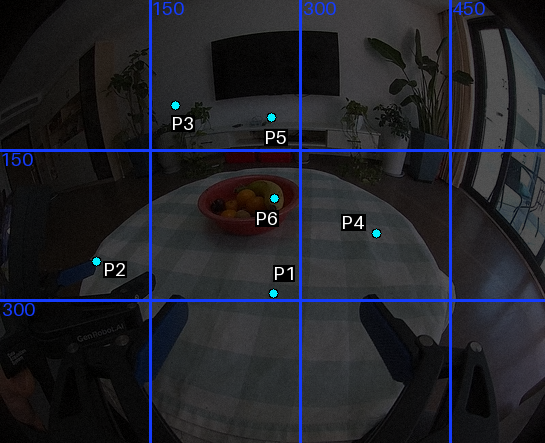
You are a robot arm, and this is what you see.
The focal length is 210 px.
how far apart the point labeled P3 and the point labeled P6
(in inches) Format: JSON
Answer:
{"result_in": 100.2}
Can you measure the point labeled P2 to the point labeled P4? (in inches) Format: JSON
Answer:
{"result_in": 22.4}
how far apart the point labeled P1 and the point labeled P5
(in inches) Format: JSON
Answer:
{"result_in": 88.6}
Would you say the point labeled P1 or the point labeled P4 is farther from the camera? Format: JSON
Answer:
{"result": "point labeled P4"}
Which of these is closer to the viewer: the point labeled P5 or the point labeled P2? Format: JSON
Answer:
{"result": "point labeled P2"}
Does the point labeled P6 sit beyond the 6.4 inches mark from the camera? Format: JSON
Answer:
{"result": true}
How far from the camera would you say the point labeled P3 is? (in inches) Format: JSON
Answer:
{"result_in": 77.6}
